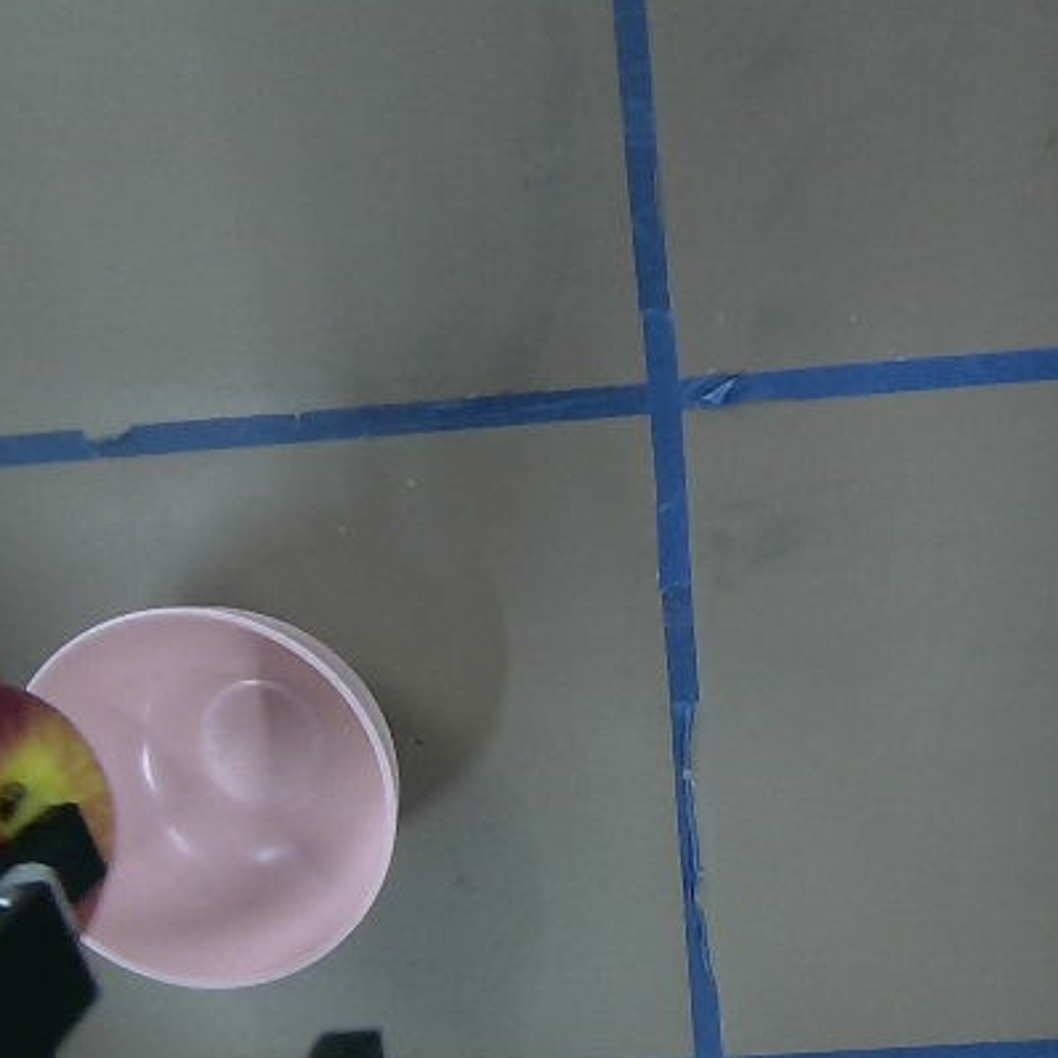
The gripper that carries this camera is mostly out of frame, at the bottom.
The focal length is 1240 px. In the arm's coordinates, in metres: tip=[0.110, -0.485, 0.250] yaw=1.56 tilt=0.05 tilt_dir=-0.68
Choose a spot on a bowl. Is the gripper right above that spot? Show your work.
Bowl: at (245, 750)
Where the gripper would land: (727, 674)
Error right in the picture ≈ -0.166 m
Error up in the picture ≈ -0.025 m
Picture right, in the arm's axes = (cos(yaw), sin(yaw)) = (cos(1.56), sin(1.56)) = (0.011, 1.000)
Picture up, in the arm's axes = (-sin(yaw), cos(yaw)) = (-1.000, 0.011)
Move = error right × picture right + error up × picture up = -0.166 × (0.011, 1.000) + (-0.025) × (-1.000, 0.011) = (0.023, -0.166) m
New position = tip + move = (0.110, -0.485) + (0.023, -0.166) = (0.133, -0.651) m
Length of the move = √(0.023² + (-0.166)²) = 0.168 m
Lined up (within 0.02 m)? 0.168 ≥ 0.02, so no
